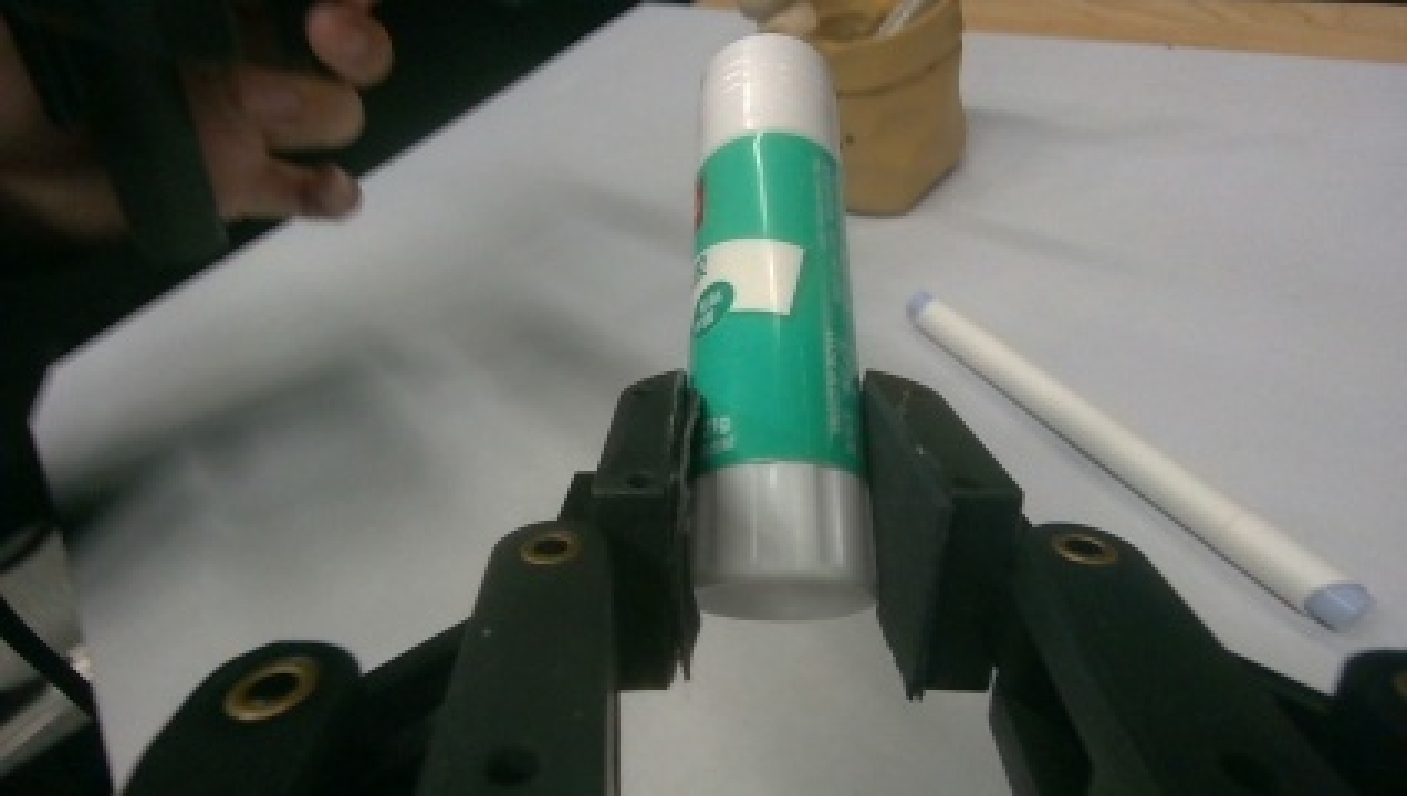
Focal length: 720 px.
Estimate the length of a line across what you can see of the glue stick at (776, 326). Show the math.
Actual size ~ 2.0 cm
Opposite edges: (694, 328), (850, 325)
Size in the image = sqrt((850 - 694)**2 + (328 - 325)**2) = 156 px
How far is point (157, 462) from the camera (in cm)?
33.0
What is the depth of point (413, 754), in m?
0.07
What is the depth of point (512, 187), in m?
0.42
